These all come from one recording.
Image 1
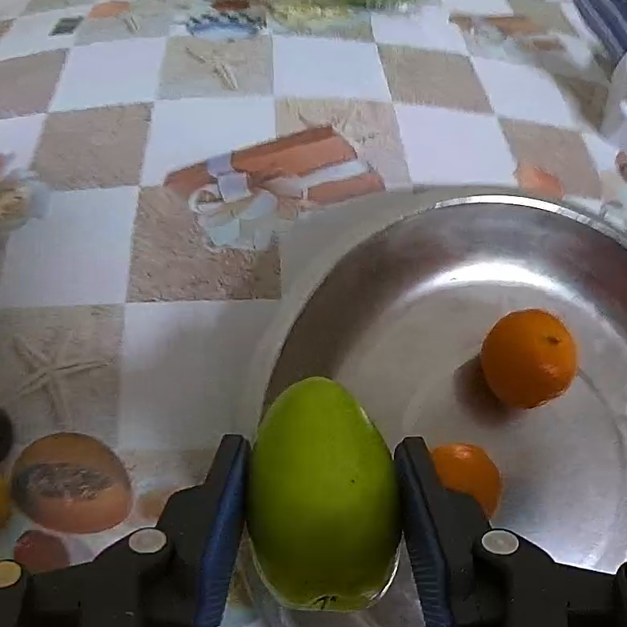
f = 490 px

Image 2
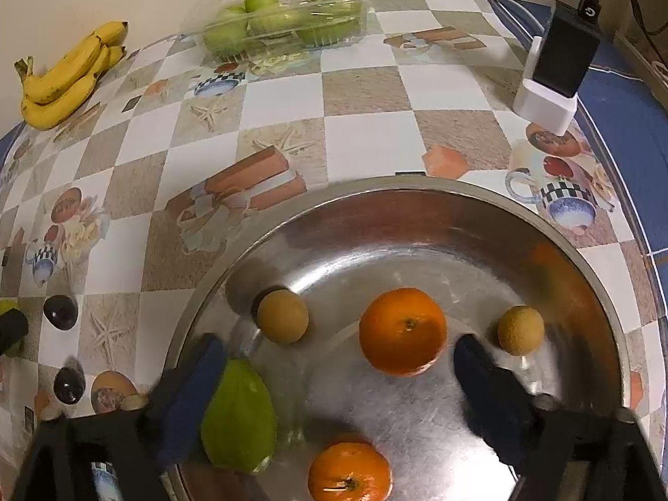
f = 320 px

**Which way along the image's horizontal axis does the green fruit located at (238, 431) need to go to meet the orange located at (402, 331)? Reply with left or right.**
right

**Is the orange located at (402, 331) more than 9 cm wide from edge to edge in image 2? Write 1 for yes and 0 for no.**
0

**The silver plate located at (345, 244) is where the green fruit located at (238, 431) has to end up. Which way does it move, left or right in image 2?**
right

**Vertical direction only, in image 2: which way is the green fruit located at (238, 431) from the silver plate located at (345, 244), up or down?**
down

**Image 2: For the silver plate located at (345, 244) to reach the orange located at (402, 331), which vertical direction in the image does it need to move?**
down

